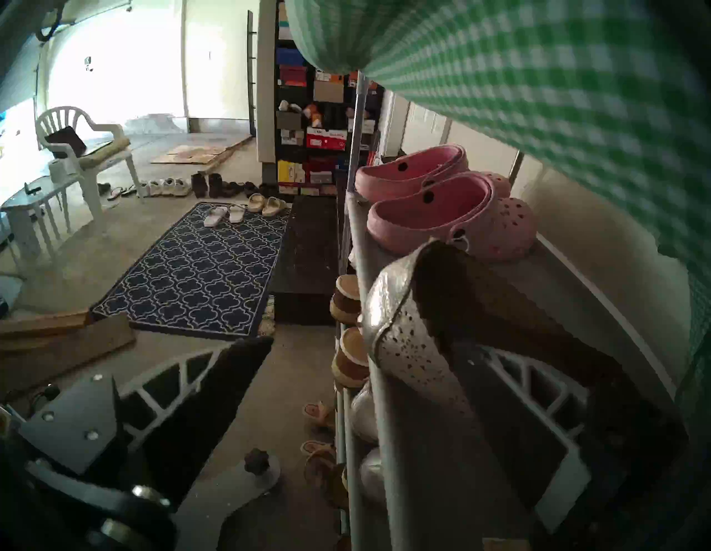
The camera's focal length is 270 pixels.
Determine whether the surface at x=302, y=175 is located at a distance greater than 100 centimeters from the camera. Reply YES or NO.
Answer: YES.
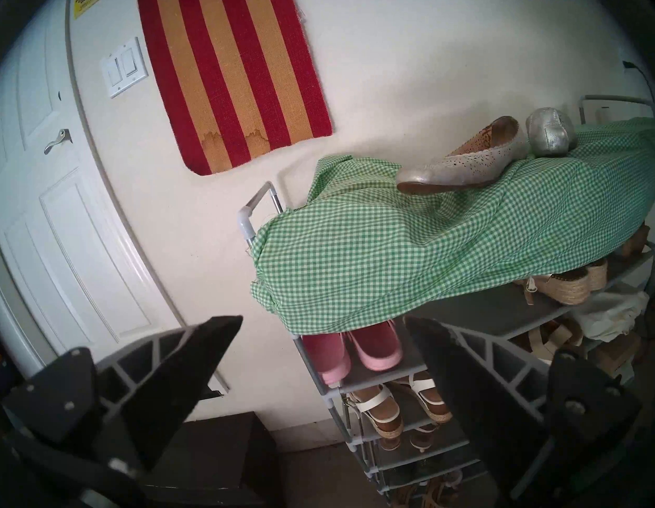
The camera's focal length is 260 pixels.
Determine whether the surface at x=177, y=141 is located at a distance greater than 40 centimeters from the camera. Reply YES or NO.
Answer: YES.
